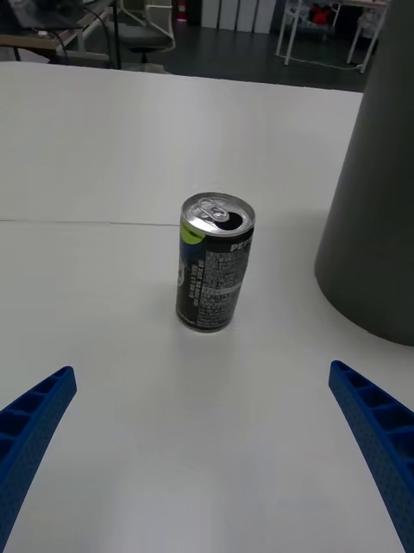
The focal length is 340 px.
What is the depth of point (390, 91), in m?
0.215
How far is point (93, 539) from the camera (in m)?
0.183
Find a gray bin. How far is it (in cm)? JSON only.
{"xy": [376, 198], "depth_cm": 24.7}
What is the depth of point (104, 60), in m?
3.088
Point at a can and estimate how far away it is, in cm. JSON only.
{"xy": [215, 262], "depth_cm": 23.3}
